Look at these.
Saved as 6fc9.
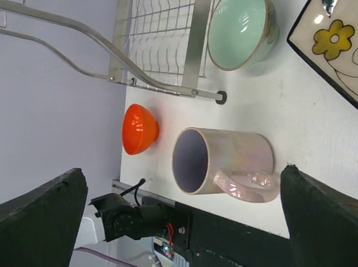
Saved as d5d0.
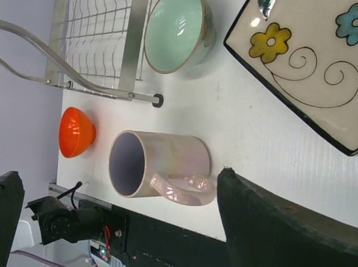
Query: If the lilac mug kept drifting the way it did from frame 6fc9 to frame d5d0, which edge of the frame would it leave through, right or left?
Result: Left
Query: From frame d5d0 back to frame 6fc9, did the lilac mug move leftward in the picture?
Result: No
